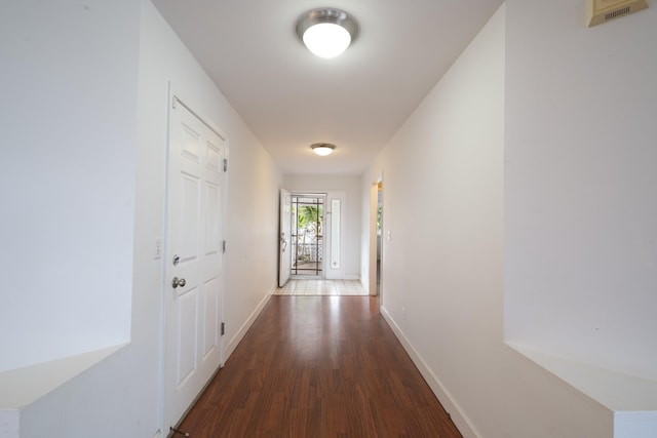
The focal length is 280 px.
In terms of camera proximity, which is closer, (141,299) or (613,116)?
(613,116)

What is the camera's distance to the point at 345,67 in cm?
203

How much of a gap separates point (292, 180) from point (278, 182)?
92cm

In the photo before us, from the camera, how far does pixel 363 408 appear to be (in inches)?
78.4

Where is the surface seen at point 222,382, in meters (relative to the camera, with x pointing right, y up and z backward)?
(-0.86, -1.32, -2.30)

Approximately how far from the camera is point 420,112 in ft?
8.77

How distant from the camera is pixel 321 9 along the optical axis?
1.50m

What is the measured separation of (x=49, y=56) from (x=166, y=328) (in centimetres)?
142

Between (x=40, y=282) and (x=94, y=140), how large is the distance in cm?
66

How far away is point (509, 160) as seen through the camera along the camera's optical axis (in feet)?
4.57

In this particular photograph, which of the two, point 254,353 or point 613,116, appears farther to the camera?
point 254,353

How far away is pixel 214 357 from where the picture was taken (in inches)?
93.8

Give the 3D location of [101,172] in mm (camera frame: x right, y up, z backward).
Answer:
(-1031, 209, -1290)

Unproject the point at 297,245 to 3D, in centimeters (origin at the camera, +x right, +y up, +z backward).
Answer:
(-79, -68, -720)

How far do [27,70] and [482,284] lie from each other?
2377mm

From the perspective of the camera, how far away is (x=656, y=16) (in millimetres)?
1043

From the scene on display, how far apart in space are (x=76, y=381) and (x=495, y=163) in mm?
2047

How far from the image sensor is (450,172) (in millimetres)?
2037

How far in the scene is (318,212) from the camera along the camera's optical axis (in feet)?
24.0

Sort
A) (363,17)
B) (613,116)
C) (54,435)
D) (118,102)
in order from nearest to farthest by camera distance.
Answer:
(54,435), (613,116), (118,102), (363,17)

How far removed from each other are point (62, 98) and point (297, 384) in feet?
7.62

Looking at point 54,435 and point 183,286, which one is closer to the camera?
point 54,435

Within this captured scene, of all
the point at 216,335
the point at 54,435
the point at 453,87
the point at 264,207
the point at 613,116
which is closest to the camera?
the point at 54,435
